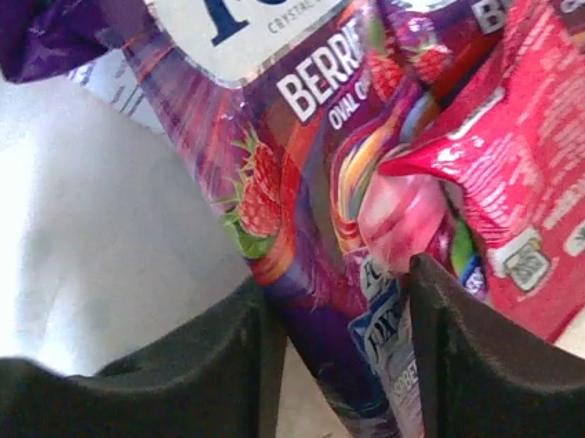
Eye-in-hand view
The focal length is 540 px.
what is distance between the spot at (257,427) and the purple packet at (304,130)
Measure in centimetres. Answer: The distance is about 6.2 centimetres.
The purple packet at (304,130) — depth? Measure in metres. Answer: Roughly 0.122 metres from the viewpoint.
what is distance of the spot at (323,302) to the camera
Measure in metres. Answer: Roughly 0.117 metres from the viewpoint.
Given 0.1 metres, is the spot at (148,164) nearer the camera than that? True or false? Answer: False.
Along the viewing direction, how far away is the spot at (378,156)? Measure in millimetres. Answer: The spot at (378,156) sits about 140 millimetres away.
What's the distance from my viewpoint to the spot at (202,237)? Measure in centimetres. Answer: I'd estimate 16.1 centimetres.
